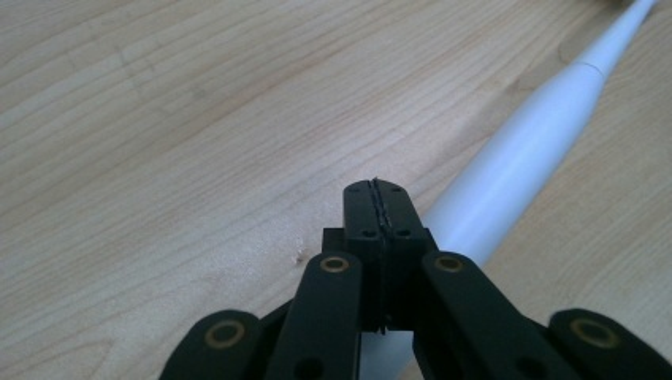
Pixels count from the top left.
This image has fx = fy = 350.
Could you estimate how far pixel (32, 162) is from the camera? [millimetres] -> Looks like 130 mm.
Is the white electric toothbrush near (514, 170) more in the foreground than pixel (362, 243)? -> No.
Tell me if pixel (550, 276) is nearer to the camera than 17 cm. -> Yes.
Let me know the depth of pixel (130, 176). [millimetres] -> Roughly 129 mm from the viewpoint.
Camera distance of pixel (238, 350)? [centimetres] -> The camera is 5.3 cm from pixel (238, 350).
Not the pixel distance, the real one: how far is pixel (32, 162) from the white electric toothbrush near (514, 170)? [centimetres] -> roughly 17.8 cm
